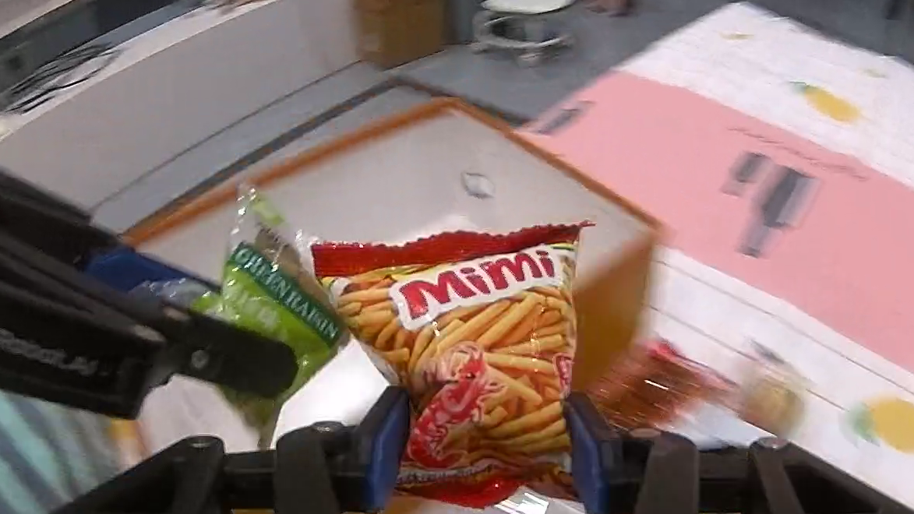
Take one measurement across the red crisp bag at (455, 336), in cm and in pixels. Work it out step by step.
Actual size ≈ 6.6 cm
Opposite edges: (449, 233), (466, 504)
Size in pixels = √((466 - 449)² + (504 - 233)²) = 272 px
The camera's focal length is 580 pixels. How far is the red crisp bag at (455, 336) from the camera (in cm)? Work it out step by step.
Distance = focal length · actual size / size in pixels = 580 · 6.6 / 272 = 14.1 cm
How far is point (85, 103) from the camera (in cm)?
114.6
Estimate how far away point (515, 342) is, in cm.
13.1
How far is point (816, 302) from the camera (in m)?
0.413
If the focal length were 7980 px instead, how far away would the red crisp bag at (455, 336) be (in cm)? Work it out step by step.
Distance = focal length · actual size / size in pixels = 7980 · 6.6 / 272 = 193.6 cm
